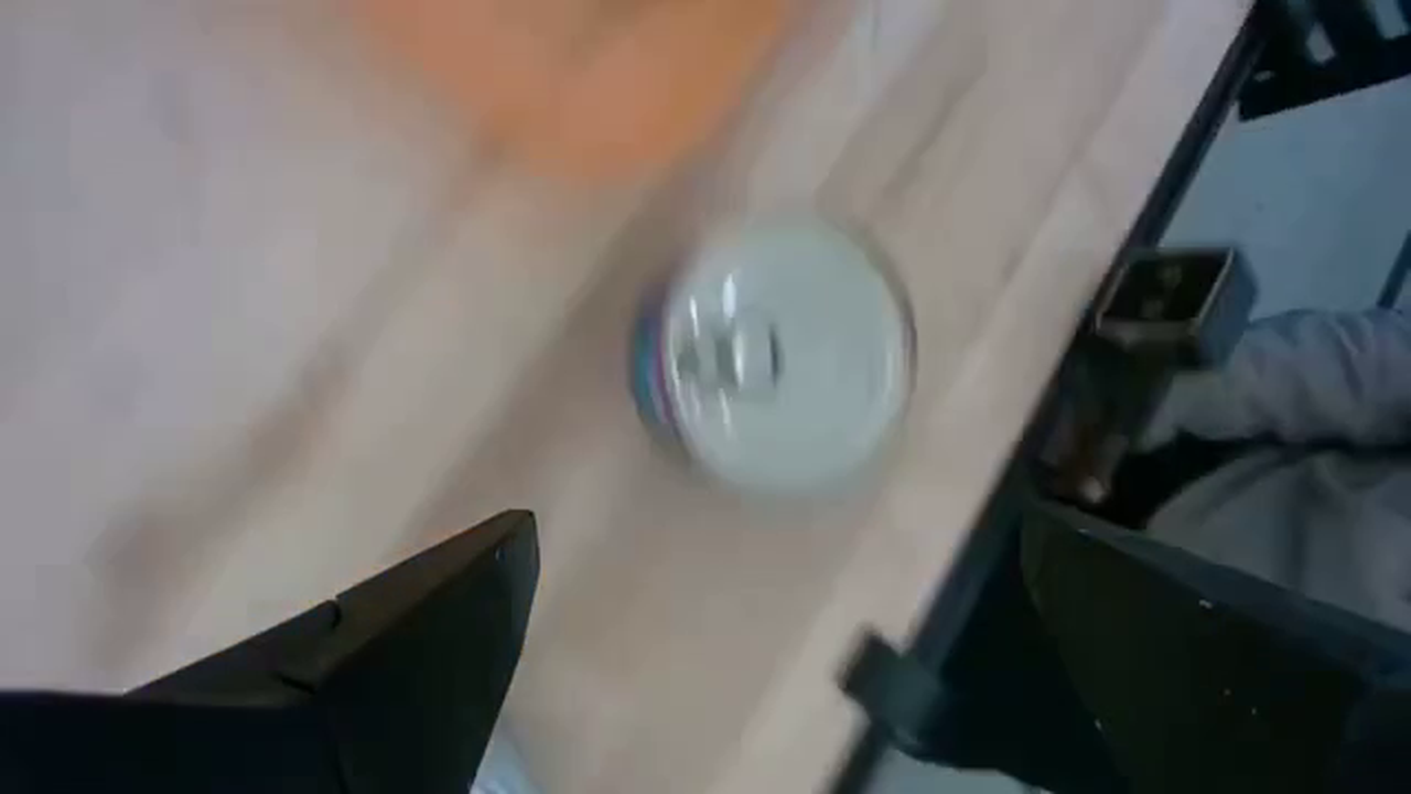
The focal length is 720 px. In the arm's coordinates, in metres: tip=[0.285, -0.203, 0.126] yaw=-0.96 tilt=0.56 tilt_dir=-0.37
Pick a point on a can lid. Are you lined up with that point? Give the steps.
Can lid: at (785, 334)
Going straight down, the gripper lands at: (553, 448)
Error right in the picture ~ 0.044 m
Error up in the picture ~ 0.034 m
Picture right, in the arm's axes = (cos(yaw), sin(yaw)) = (cos(-0.96), sin(-0.96)) = (0.574, -0.819)
Picture up, in the arm's axes = (-sin(yaw), cos(yaw)) = (0.819, 0.574)
Move = error right * picture right + error up * picture up = 0.044 * (0.574, -0.819) + 0.034 * (0.819, 0.574) = (0.053, -0.017) m
New position = tip + move = (0.285, -0.203) + (0.053, -0.017) = (0.338, -0.220) m
Length of the move = sqrt(0.053**2 + (-0.017)**2) = 0.056 m
Lined up (within 0.02 m)? 0.056 >= 0.02, so no
